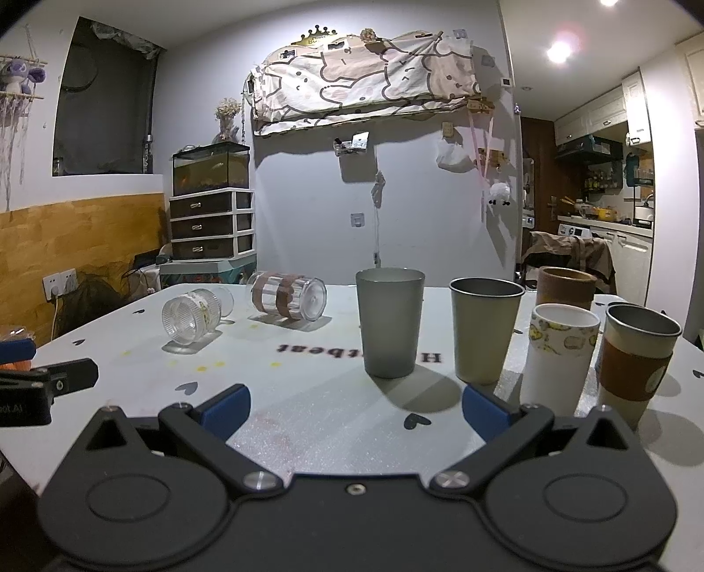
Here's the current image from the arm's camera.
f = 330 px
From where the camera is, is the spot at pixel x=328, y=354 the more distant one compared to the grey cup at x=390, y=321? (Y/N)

Y

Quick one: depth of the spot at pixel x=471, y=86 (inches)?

40.2 in

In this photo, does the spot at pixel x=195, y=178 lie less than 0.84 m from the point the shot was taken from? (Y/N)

N

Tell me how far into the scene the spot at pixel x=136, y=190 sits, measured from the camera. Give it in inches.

50.0 in

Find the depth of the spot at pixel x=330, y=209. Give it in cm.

134.9 cm

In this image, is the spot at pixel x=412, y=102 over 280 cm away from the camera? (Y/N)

N

